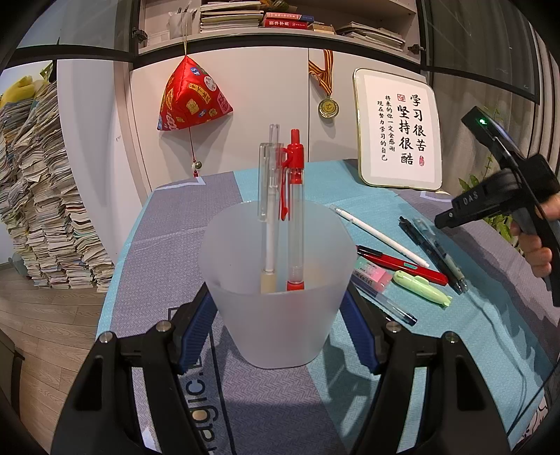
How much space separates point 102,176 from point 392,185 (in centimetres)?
74.4

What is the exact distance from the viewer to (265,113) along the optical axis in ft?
1.817

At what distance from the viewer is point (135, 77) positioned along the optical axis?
0.380 meters

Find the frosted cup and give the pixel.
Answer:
[281, 279]

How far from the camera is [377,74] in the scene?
311 mm

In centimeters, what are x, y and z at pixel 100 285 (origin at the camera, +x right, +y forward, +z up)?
(-86.9, 73.5, -27.3)

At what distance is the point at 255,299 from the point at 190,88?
462 millimetres

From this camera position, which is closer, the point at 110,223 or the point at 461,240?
the point at 461,240

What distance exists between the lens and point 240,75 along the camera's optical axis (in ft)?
1.546

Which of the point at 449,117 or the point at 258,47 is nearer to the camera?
the point at 258,47

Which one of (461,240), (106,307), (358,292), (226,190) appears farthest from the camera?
(226,190)

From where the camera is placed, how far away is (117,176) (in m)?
0.473

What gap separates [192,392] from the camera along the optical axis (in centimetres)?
10.7

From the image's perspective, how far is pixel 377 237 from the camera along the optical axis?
0.242m

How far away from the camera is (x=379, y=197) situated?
0.324 m

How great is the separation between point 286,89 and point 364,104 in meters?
0.294

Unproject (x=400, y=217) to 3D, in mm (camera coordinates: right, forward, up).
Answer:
(169, 270, 16)

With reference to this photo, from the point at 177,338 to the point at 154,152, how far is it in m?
0.630
